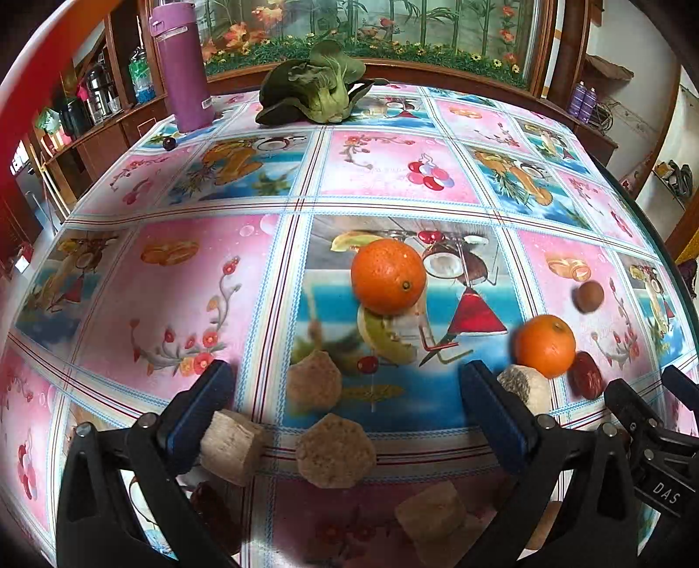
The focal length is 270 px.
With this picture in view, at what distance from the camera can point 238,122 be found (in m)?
0.291

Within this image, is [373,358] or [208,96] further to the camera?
[208,96]

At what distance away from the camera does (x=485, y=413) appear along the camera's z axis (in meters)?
0.080

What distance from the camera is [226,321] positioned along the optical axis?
0.126 m

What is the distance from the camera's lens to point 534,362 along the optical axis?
95mm

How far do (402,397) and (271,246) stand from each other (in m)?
0.109

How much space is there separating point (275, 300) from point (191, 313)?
0.161 ft

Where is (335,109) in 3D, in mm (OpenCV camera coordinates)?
(-12, -194, 246)

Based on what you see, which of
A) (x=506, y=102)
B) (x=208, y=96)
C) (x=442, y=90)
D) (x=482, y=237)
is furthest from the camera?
(x=506, y=102)

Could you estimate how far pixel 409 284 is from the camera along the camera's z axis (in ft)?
0.351

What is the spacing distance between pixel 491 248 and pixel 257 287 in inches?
5.68

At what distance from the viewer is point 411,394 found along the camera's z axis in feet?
0.349

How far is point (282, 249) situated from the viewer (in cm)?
15.3

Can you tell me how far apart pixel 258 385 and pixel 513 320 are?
133mm

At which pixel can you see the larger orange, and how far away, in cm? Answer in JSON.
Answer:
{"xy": [388, 276], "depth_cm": 10.6}

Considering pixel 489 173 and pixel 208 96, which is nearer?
pixel 489 173

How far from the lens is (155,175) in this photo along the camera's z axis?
0.731ft

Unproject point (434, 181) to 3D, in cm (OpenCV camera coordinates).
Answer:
(7.2, -8.7, 19.8)
